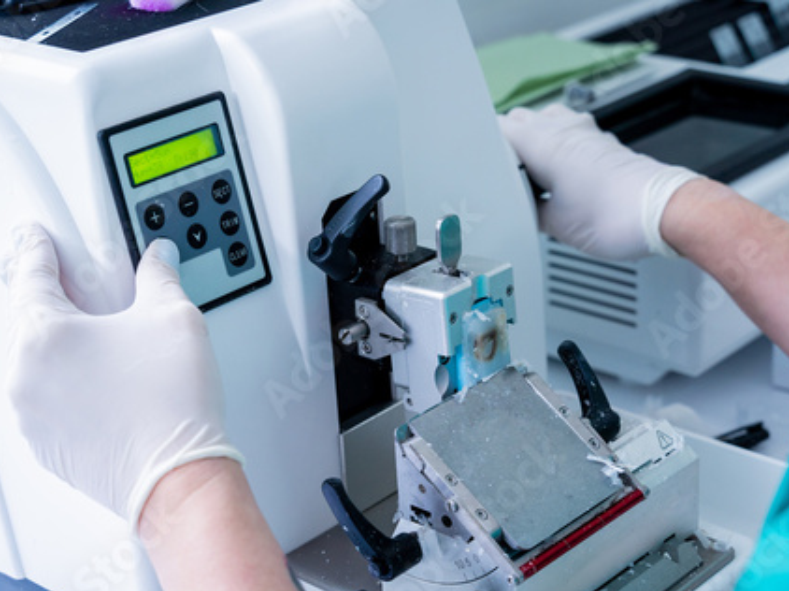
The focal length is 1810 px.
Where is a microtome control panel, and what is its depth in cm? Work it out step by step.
Pixel: (189, 197)
Opposite edges: (148, 116), (238, 294)
Size in pixels = √((238 - 148)² + (294 - 116)²) = 199 px
Real size ≈ 12.1 cm
Distance = focal length × real size / size in pixels = 1810 × 12.1 / 199 = 110.1 cm
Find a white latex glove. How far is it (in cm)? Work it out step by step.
Pixel: (113, 378)
Opposite edges: (23, 229), (165, 472)
Size in pixels = √((165 - 23)² + (472 - 229)²) = 281 px
Real size ≈ 16.1 cm
Distance = focal length × real size / size in pixels = 1810 × 16.1 / 281 = 103.7 cm
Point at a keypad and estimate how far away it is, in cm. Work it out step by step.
Pixel: (200, 221)
Opposite edges: (143, 201), (249, 240)
Size in pixels = √((249 - 143)² + (240 - 201)²) = 113 px
Real size ≈ 6.9 cm
Distance = focal length × real size / size in pixels = 1810 × 6.9 / 113 = 110.5 cm
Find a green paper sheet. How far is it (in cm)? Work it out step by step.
Pixel: (546, 66)
Opposite edges: (487, 75), (653, 47)
Size in pixels = √((653 - 487)² + (75 - 47)²) = 168 px
Real size ≈ 16.6 cm
Distance = focal length × real size / size in pixels = 1810 × 16.6 / 168 = 178.8 cm
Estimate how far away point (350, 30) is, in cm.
115.8
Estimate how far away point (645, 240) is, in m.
1.399
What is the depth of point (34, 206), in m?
1.080
